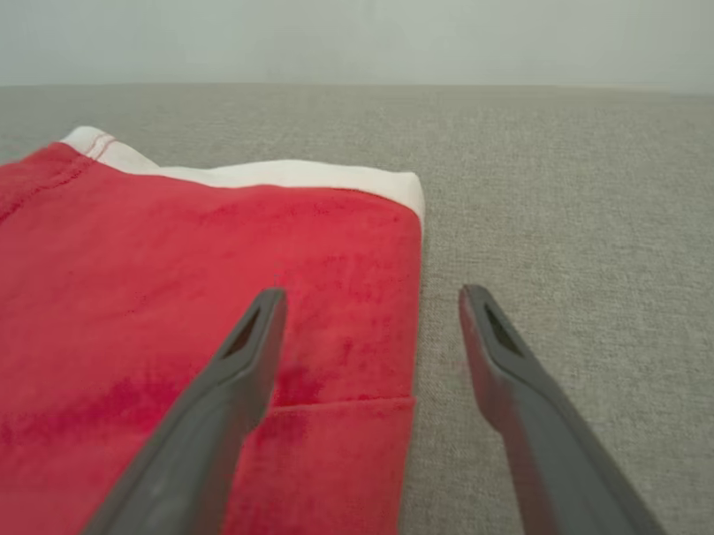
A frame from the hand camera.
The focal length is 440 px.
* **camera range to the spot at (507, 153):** 0.262 metres
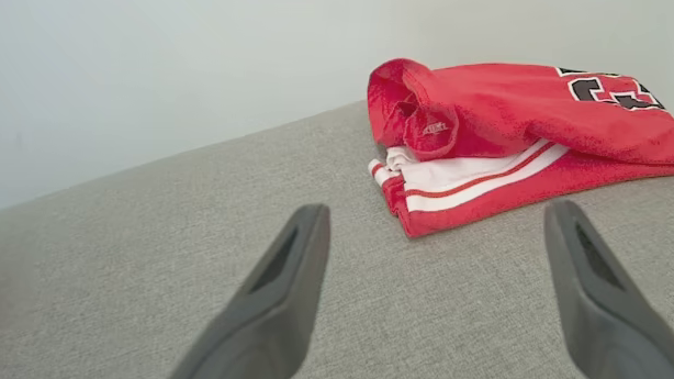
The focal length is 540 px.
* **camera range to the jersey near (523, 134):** 0.295 metres
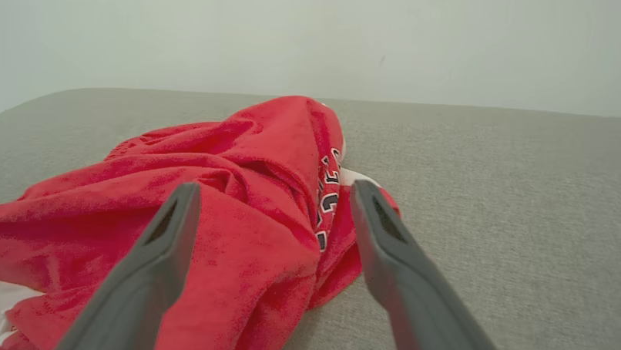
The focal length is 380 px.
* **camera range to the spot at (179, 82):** 0.743 metres
